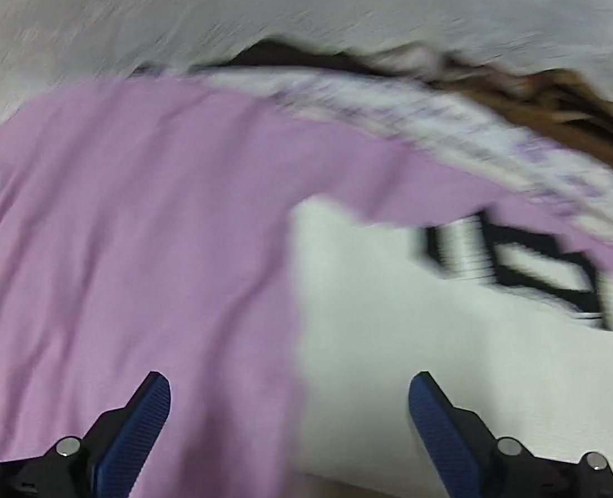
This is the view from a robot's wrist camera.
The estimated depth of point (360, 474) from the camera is 0.12 metres.
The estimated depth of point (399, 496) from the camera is 0.11 metres.
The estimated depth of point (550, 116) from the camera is 0.42 metres.
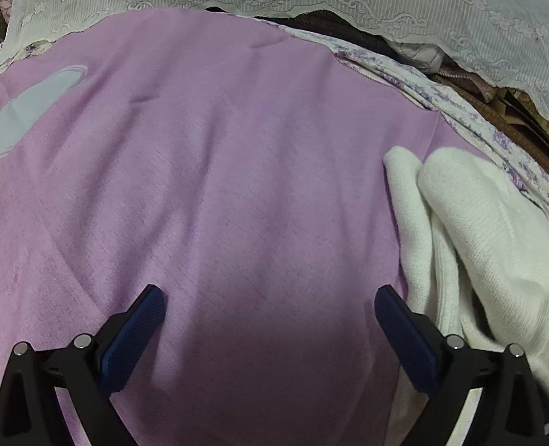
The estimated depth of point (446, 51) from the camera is 0.33 metres.
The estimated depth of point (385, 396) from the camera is 0.10 metres.
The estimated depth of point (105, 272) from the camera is 0.10 metres.
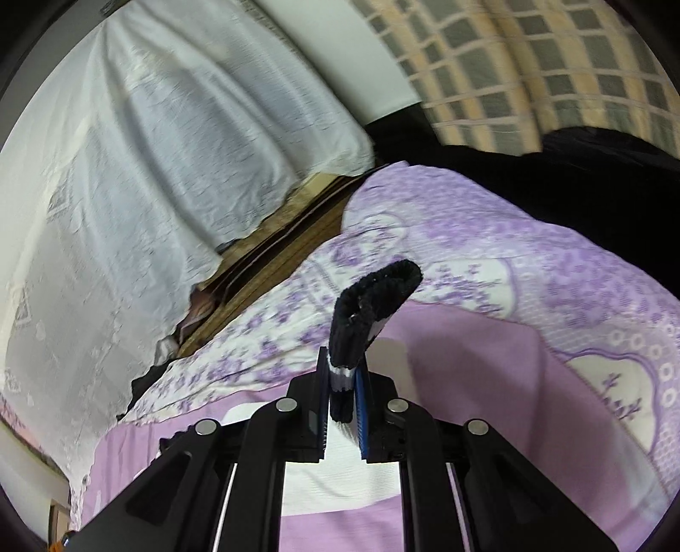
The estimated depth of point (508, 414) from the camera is 0.14 metres.
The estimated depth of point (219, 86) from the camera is 0.42 metres.
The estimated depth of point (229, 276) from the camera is 0.58 metres.
